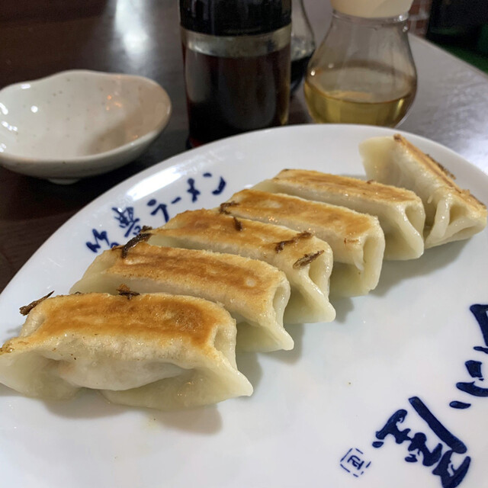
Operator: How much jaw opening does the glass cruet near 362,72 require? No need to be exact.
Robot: 0.07 m
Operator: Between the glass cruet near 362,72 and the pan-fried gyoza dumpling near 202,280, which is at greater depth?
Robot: the glass cruet
